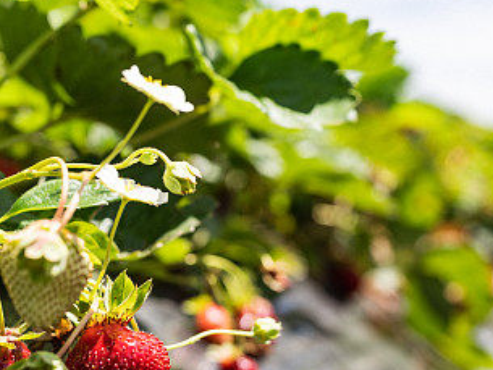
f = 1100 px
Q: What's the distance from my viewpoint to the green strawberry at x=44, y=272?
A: About 28.0 cm.
